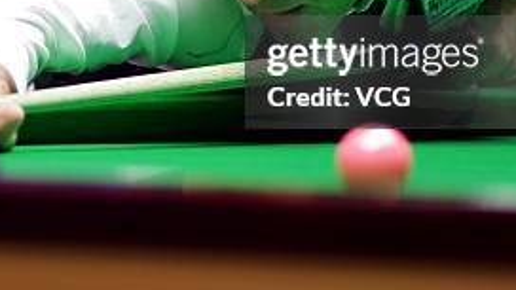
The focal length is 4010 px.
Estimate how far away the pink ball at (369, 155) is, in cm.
395.9
